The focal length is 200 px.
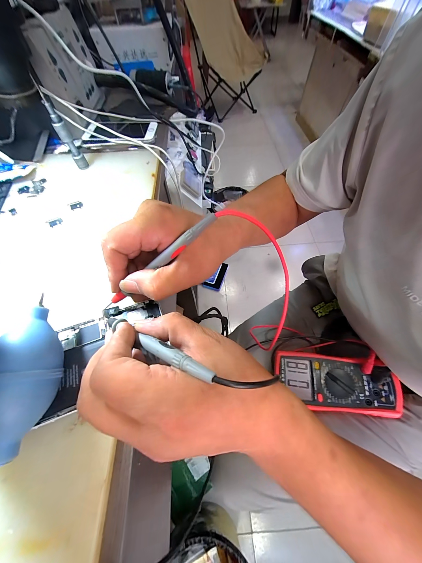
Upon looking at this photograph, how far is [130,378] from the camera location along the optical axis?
109mm

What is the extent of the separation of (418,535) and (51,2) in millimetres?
848

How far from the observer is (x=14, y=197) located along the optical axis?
0.305m

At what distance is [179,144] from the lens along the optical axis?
495mm

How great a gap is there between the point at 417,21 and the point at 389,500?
14.81 inches

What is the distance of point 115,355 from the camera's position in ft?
0.398

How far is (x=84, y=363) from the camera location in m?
0.185

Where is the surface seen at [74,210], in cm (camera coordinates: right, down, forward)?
(-19.6, -10.1, 28.8)

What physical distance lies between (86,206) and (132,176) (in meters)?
0.087

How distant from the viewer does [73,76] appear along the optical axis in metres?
0.353

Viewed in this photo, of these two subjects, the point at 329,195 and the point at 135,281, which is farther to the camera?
the point at 329,195

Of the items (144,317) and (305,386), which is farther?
(305,386)

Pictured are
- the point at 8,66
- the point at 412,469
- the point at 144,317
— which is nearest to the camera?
the point at 144,317

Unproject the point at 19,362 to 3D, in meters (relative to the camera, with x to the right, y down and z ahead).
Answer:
(-0.136, 0.057, 0.142)

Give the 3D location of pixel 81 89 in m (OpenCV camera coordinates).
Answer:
(-0.241, -0.357, 0.373)

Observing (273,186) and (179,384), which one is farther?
(273,186)

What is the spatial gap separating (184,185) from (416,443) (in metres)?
0.598

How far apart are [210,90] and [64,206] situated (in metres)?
2.347

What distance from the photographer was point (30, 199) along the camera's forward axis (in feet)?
0.997

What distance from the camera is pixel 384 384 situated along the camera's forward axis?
0.311 m

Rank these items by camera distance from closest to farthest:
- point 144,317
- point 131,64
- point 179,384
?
point 179,384 < point 144,317 < point 131,64

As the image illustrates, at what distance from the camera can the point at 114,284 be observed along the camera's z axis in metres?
0.180

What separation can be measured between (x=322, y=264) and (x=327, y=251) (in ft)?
3.034
